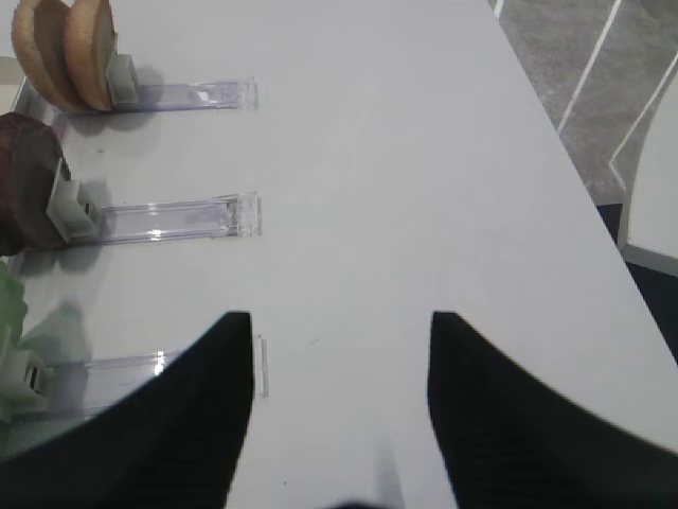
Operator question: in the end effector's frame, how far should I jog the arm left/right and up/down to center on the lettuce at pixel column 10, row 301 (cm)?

left 19.3 centimeters, down 7.9 centimeters

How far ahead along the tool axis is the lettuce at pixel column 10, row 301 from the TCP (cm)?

about 16.7 centimeters

